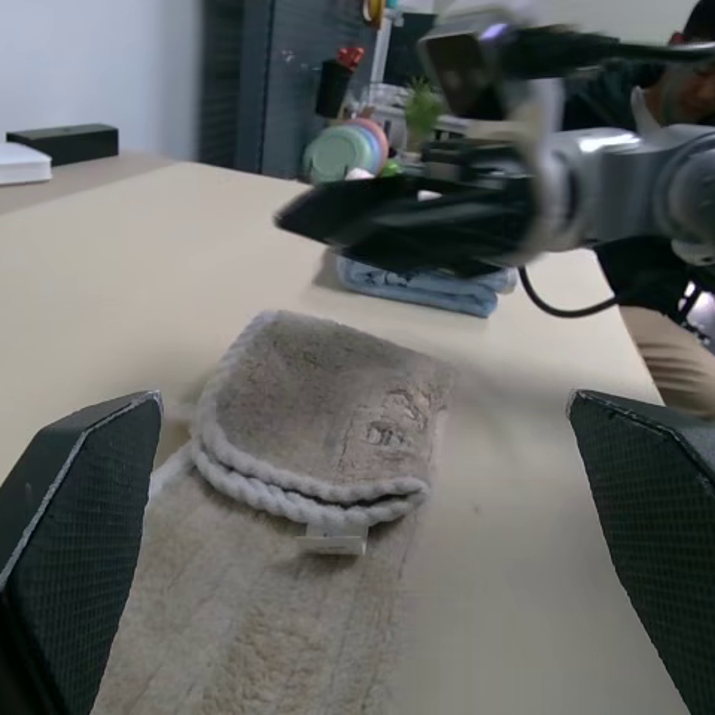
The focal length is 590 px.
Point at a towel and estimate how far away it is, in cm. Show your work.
Position in the image: (471, 297)
Endpoints: (340, 281), (501, 294)
Apparent span = √((501 - 340)² + (294 - 281)²) = 162 px
Actual span ≈ 13.4 cm
Distance from the camera = focal length · actual span / apparent span = 590 · 13.4 / 162 = 48.8 cm
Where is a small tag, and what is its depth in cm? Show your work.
Position in the image: (322, 539)
Endpoints: (298, 539), (365, 541)
Apparent span = √((365 - 298)² + (541 - 539)²) = 67 px
Actual span ≈ 2.6 cm
Distance from the camera = focal length · actual span / apparent span = 590 · 2.6 / 67 = 22.9 cm
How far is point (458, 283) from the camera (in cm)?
48.0
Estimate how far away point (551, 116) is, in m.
0.253
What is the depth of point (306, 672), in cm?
17.9
